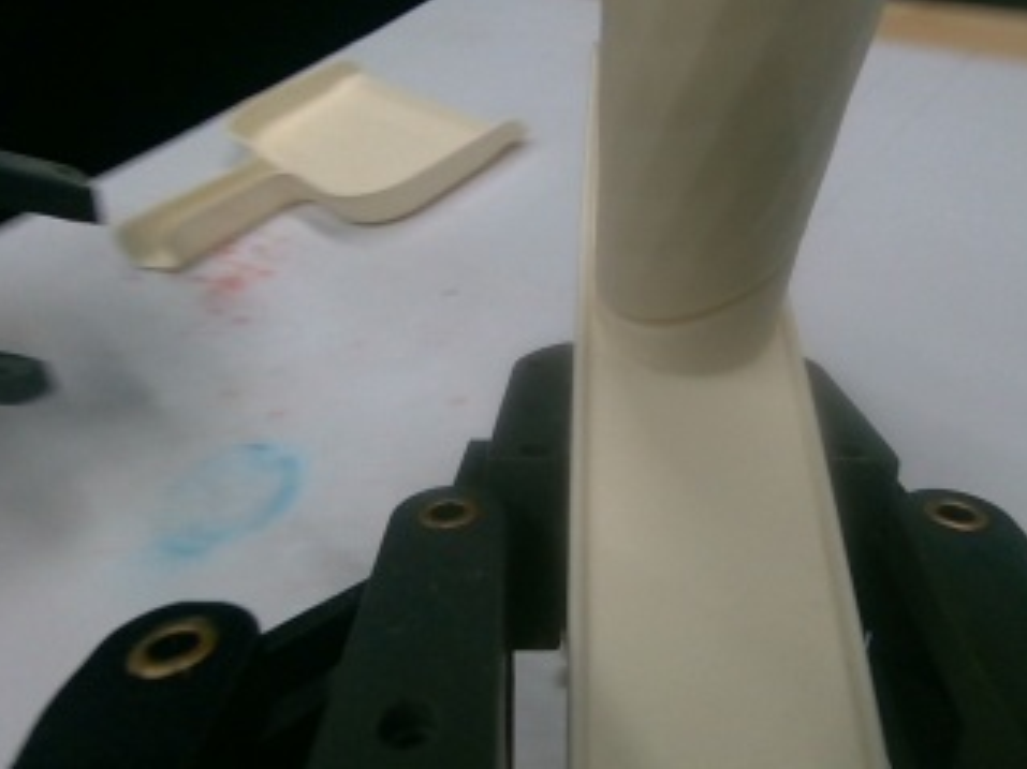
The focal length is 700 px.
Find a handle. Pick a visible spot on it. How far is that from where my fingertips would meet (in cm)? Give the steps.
Where the fingertips would meet: pixel (659, 423), depth ≈ 11.2 cm
Handle: pixel (165, 239), depth ≈ 34.1 cm
Ahead = object depth - fingertip depth = 34.1 - 11.2 = 22.9 cm
Right of the fingertips ≈ -22.4 cm
Down from the fingertips ≈ -7.7 cm
Distance = sqrt(ahead^2 + right^2 + down^2) = sqrt(22.9^2 + (-22.4)^2 + (-7.7)^2) = 32.9 cm
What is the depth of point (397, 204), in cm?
33.4
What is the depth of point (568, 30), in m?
0.466
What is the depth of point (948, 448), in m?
0.209
